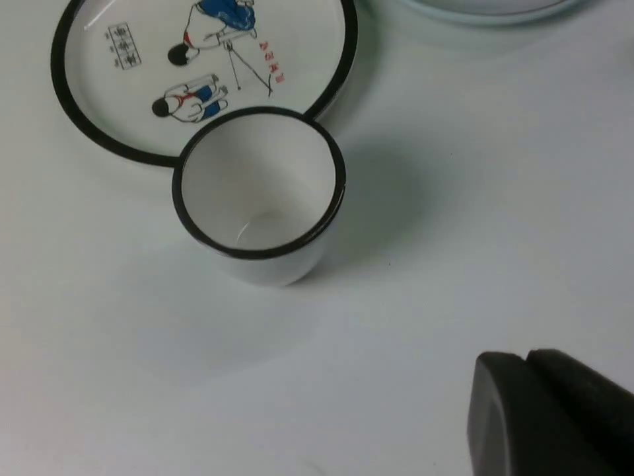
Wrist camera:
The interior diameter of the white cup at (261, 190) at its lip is 6.9 centimeters.
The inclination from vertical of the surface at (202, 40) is 89 deg.
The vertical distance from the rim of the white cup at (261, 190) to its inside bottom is 7.2 centimeters.
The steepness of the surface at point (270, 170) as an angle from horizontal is 80 deg.
